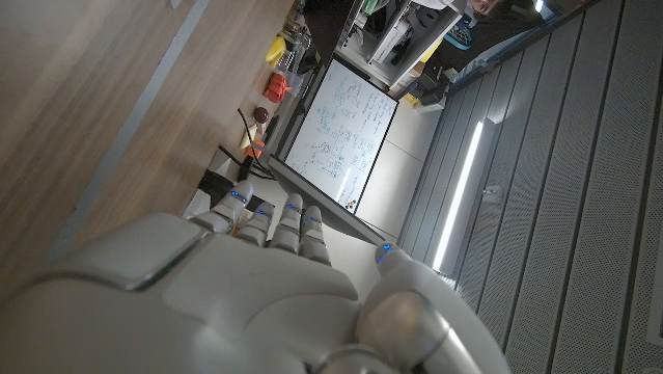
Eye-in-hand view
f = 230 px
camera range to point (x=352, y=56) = 222 centimeters
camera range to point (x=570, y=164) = 133 centimeters
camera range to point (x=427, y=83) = 224 centimeters
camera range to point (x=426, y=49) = 183 centimeters
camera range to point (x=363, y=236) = 62 centimeters
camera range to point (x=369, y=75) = 229 centimeters
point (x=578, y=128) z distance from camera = 137 centimeters
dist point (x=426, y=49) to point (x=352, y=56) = 69 centimeters
